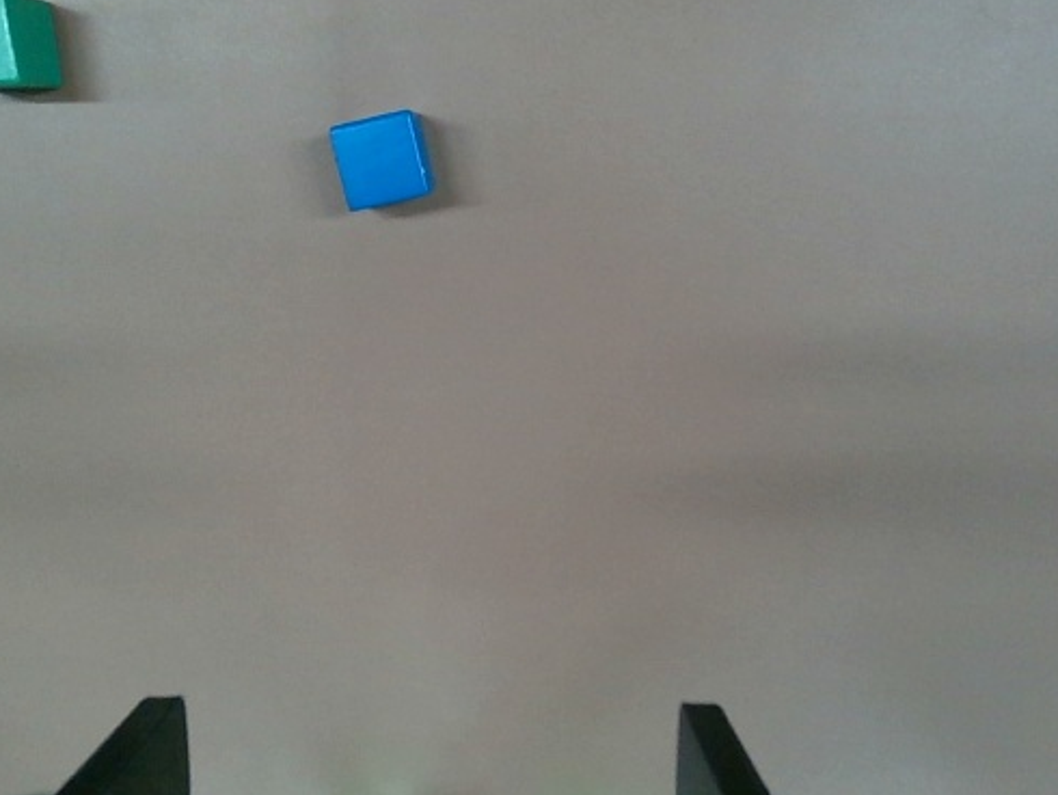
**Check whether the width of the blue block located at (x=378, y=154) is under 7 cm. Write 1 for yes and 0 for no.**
1

